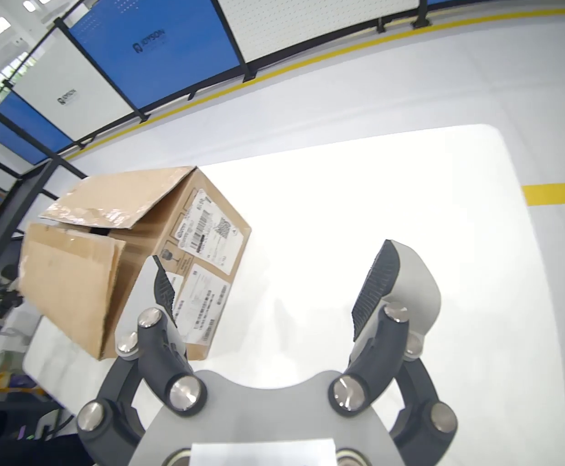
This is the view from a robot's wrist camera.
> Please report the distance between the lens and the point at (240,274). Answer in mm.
369 mm.
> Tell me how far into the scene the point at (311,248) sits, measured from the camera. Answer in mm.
347 mm.
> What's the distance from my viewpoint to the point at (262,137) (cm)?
163.5 cm.
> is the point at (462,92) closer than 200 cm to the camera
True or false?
True.
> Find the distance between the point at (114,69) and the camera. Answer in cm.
212.6 cm.
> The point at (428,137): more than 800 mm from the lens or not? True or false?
False.
